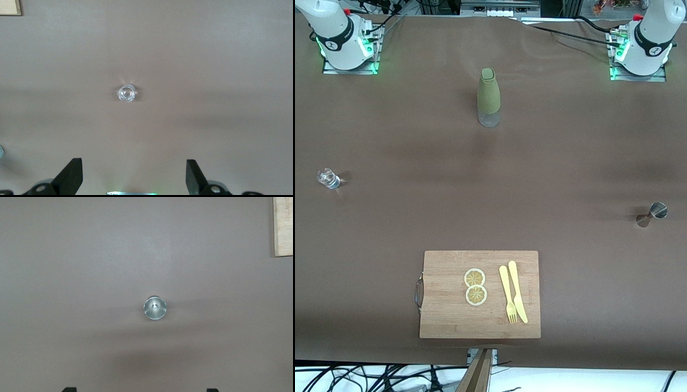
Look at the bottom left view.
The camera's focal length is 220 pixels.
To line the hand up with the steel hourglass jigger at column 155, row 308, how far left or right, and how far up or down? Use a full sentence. To face the steel hourglass jigger at column 155, row 308 head-on, the hand should translate 0.5 centimeters to the right and 3.0 centimeters up.
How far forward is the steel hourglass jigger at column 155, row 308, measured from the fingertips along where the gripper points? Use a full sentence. Ignoring sideways offset, the steel hourglass jigger at column 155, row 308 is ahead of the fingertips along the gripper's pointing direction by 39.1 centimeters.
